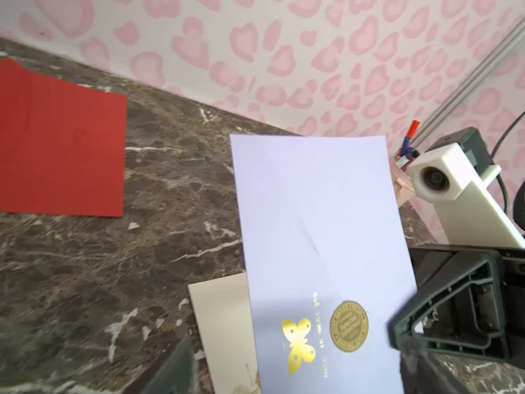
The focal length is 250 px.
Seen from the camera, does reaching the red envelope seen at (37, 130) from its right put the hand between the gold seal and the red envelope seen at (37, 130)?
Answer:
yes
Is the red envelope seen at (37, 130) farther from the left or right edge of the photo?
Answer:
right
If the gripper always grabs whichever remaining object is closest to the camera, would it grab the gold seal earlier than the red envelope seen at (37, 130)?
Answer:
yes
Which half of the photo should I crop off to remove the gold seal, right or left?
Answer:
right
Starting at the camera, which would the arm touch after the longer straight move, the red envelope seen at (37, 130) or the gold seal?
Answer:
the red envelope
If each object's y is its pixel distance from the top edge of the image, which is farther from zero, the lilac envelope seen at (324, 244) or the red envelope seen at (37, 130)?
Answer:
the lilac envelope
